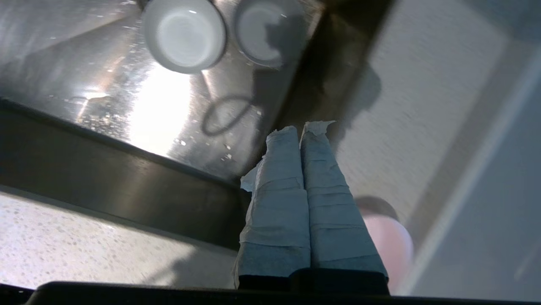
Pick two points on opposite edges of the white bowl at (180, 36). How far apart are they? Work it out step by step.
Real size ≈ 13.1 cm
Opposite edges: (144, 36), (225, 36)
Size in pixels = 225 - 144 = 81 px
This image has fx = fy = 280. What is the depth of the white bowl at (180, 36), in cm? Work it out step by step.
Depth = focal length · real size / size in pixels = 280 · 13.1 / 81 = 45.3 cm
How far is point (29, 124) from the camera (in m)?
0.427
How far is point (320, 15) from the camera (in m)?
0.481
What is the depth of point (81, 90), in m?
0.449
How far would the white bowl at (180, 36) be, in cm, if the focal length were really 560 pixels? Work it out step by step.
Depth = focal length · real size / size in pixels = 560 · 13.1 / 81 = 90.6 cm
